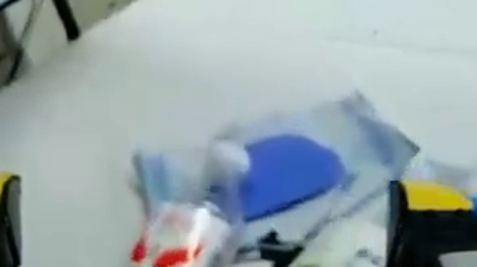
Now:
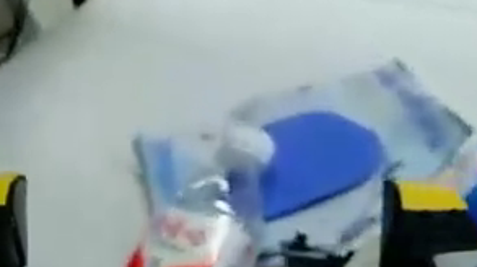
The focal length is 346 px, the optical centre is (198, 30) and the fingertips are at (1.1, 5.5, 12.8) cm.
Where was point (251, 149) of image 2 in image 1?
[233, 163]
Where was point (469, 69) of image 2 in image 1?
[424, 99]
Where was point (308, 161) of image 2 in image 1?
[279, 174]
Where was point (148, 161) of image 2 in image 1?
[146, 173]
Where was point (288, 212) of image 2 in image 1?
[263, 214]
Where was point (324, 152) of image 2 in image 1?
[293, 167]
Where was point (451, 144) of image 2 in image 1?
[401, 160]
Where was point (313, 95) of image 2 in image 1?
[286, 120]
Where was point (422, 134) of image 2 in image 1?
[377, 152]
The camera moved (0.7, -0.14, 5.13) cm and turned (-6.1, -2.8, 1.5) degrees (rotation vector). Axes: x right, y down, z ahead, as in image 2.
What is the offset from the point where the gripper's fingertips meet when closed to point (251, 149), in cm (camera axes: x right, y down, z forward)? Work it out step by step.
In image 1: (233, 163)
Lens distortion: small
Without the rotation = (233, 163) rotated by (6.1, 2.8, -1.5) degrees = (252, 122)
Disparity in y = 122 - 149 = -27 px
Pixels from centre = 122 - 30 = 92 px
Depth = (focal length * move down - pixels from centre * move ahead) / disparity = (346 * (-0.14) - 92 * 5.13) / (-27) = (-48.44 - 471.96) / (-27) = -520.4 / (-27) = 19.3 cm
Right of the camera: about 3.1 cm
Down from the camera: about 7.0 cm
From the fingertips = (right, down, depth) - fingertips = (3.1, 7.0, 19.3) - (1.1, 5.5, 12.8) = (2.0, 1.5, 6.5) cm
If I closed now, would that point be between the fingertips? no
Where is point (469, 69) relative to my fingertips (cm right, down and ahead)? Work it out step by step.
In image 1: (424, 99)
Lens distortion: too large to triangulate
Depth: about 22.9 cm
Right of the camera: about 23.3 cm
Down from the camera: about 3.4 cm
From the fingertips = (right, down, depth) - fingertips = (23.3, 3.4, 22.9) - (1.1, 5.5, 12.8) = (22.2, -2.1, 10.1) cm
If I closed now, would that point be between the fingertips? no
